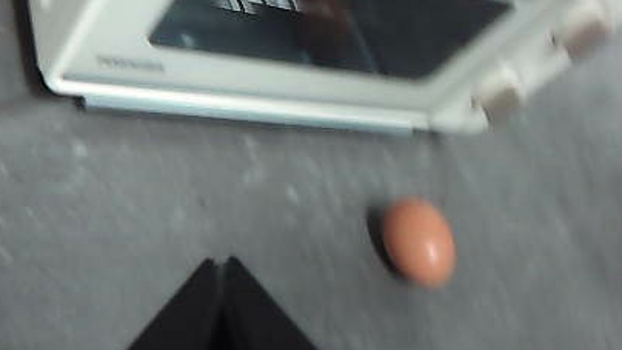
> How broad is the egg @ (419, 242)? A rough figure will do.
2 inches
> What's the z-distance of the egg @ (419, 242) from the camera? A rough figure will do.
18 inches
